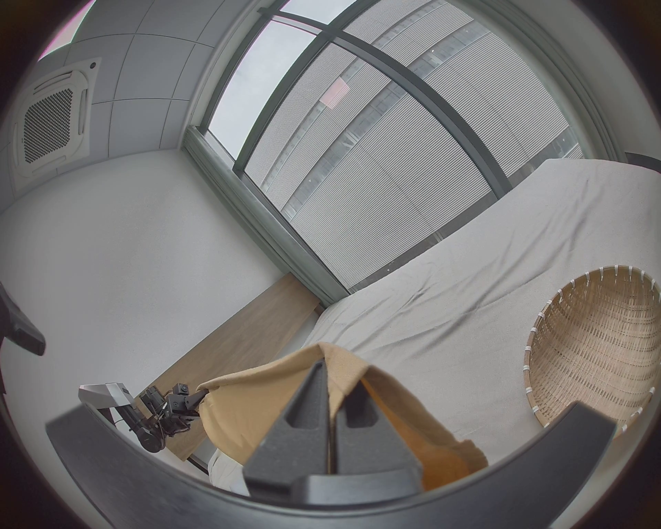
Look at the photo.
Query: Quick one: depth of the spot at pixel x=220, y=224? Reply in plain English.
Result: The spot at pixel x=220, y=224 appears at a camera distance of 144.3 centimetres.
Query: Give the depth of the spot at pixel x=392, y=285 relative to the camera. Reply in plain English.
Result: The spot at pixel x=392, y=285 sits 98.4 centimetres from the camera.
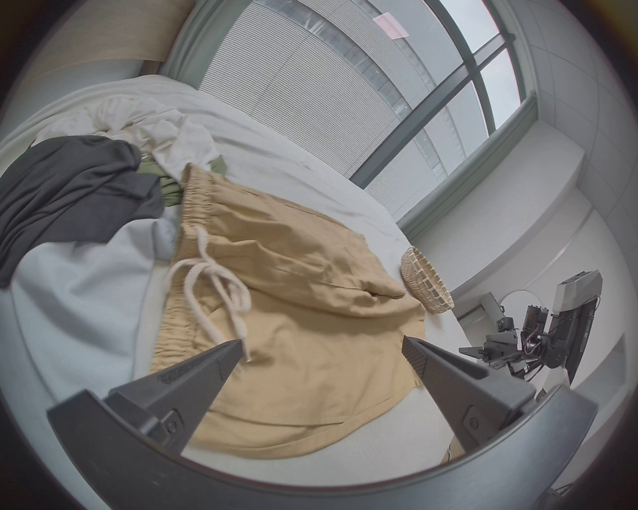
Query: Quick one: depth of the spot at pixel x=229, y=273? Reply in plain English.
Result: The spot at pixel x=229, y=273 appears at a camera distance of 14.9 centimetres.
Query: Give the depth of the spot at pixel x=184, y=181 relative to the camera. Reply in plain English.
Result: The spot at pixel x=184, y=181 sits 18.9 centimetres from the camera.
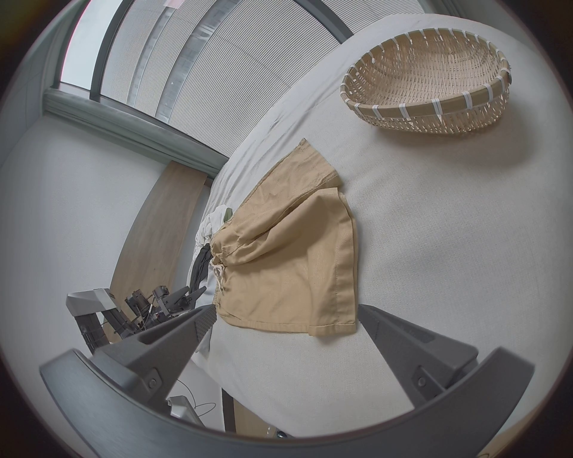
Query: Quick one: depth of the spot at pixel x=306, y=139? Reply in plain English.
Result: The spot at pixel x=306, y=139 appears at a camera distance of 36.7 centimetres.
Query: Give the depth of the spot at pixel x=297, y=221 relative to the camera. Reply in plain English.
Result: The spot at pixel x=297, y=221 sits 23.0 centimetres from the camera.
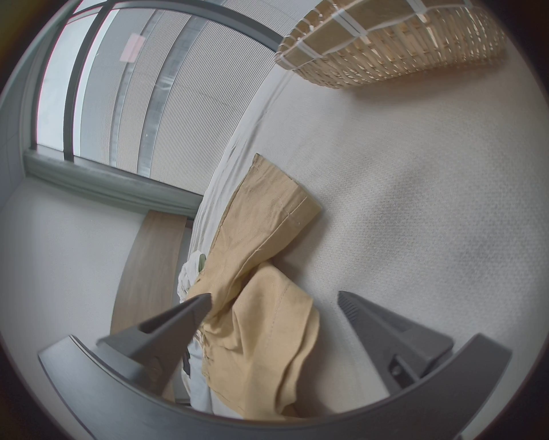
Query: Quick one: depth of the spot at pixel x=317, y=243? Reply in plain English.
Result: The spot at pixel x=317, y=243 appears at a camera distance of 11.1 centimetres.
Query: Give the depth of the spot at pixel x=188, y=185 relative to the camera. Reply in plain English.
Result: The spot at pixel x=188, y=185 sits 121.3 centimetres from the camera.
